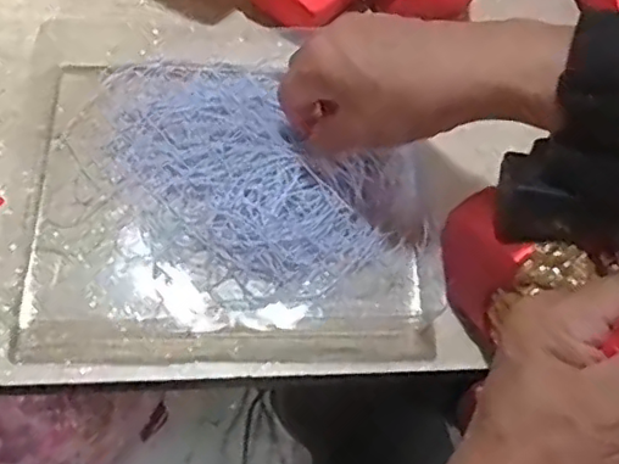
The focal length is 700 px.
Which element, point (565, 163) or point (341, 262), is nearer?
point (565, 163)

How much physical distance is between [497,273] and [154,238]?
177 mm

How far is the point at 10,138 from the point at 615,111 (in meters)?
0.312

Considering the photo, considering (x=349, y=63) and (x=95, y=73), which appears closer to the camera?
(x=349, y=63)

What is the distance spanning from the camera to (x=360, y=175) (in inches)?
15.24

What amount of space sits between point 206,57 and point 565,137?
22.4cm

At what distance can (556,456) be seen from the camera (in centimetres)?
25.3

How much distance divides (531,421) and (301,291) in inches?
5.77

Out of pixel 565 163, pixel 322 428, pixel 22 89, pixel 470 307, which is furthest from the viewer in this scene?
pixel 322 428

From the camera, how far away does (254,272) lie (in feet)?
1.212

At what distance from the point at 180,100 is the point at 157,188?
0.180 feet

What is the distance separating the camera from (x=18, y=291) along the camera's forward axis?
360 mm

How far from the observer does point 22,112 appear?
15.71 inches

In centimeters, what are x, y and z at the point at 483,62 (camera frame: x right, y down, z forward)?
(7.4, -7.2, 29.3)

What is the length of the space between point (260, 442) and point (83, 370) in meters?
0.710

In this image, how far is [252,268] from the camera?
369 millimetres

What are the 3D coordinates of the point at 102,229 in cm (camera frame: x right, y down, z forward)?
(-11.0, -0.2, 37.5)

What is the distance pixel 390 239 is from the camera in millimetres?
384

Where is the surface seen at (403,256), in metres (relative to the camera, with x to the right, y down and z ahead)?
(0.051, 0.013, 0.383)

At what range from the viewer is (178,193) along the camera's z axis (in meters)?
0.379

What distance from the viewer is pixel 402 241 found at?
38.4 cm

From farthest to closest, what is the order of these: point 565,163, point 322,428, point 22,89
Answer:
point 322,428 > point 22,89 > point 565,163

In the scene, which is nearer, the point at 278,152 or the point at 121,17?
the point at 278,152
